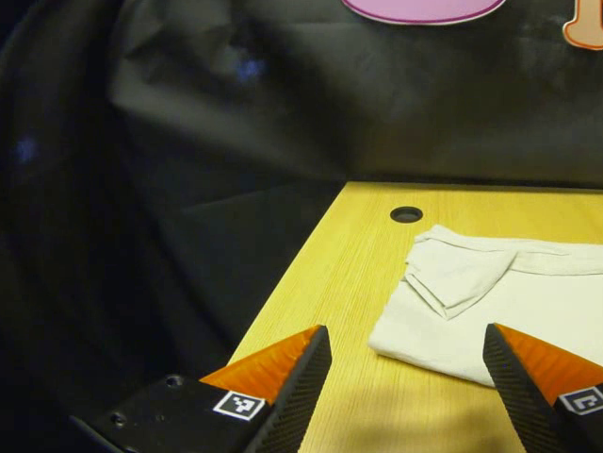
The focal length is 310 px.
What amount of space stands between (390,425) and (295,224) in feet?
1.633

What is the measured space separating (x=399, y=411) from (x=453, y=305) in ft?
0.494

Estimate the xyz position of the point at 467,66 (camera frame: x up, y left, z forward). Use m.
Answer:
(0.290, -0.243, 0.360)

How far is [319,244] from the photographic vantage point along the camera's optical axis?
0.457 meters

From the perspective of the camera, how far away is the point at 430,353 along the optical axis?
0.238 m

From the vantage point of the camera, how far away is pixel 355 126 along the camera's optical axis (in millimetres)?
498

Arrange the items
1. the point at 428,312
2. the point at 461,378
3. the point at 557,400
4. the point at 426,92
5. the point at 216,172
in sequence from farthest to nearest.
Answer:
the point at 216,172 > the point at 426,92 > the point at 428,312 > the point at 461,378 > the point at 557,400

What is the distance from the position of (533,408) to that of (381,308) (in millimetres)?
266

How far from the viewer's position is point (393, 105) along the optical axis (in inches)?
17.66

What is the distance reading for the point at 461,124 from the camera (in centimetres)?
43.5

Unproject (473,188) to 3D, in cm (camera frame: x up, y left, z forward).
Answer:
(8.3, -33.2, 51.4)

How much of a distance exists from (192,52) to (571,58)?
668 millimetres

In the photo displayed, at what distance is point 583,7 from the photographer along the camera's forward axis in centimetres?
19.0

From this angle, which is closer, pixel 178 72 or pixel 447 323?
pixel 447 323

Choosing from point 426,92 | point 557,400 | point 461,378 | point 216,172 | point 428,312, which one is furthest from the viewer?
point 216,172

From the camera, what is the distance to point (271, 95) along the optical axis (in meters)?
0.487

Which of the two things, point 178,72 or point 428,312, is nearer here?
point 428,312

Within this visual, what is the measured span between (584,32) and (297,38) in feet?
1.628

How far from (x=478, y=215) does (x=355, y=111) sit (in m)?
0.293

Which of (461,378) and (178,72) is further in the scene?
(178,72)

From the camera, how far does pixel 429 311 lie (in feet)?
0.978

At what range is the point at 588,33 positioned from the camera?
0.726ft

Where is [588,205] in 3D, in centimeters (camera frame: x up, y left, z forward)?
(3.4, -52.3, 37.1)
